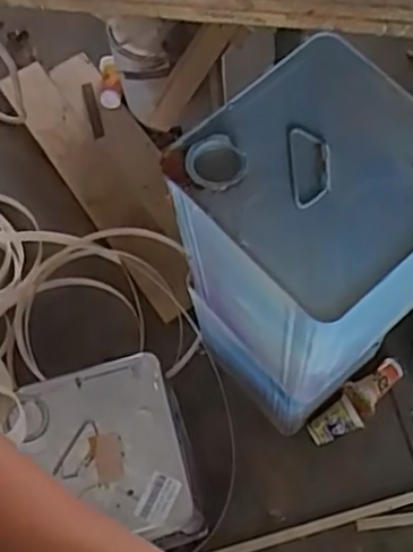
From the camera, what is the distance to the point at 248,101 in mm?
708

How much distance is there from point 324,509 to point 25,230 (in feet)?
2.483

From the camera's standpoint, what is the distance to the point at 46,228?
142.9 centimetres

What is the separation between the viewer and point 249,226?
2.176ft

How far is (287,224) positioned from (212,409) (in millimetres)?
725

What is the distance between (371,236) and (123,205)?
83.4cm

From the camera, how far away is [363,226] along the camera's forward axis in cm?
65.1

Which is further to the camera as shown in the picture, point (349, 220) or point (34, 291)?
point (34, 291)

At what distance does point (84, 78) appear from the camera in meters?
1.565

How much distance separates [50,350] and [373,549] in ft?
2.285

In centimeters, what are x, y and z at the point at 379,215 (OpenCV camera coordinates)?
(16.2, -5.6, 65.4)

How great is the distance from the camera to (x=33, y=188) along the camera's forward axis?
147.8 cm

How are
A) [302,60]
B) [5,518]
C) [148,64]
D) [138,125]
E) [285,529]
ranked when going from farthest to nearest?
1. [138,125]
2. [148,64]
3. [285,529]
4. [302,60]
5. [5,518]

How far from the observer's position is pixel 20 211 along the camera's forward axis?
1.454 metres

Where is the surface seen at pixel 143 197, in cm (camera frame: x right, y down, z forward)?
(-12.6, -15.8, 144.1)

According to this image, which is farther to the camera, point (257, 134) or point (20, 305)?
point (20, 305)

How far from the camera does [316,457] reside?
1.241 metres

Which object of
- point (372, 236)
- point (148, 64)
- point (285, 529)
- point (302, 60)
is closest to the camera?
point (372, 236)

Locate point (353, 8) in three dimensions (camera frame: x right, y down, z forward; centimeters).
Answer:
(11.6, -21.0, 55.0)

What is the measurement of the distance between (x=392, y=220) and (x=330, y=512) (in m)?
0.720

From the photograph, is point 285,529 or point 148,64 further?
point 148,64

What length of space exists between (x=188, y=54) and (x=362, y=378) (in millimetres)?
633

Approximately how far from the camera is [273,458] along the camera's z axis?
1255mm
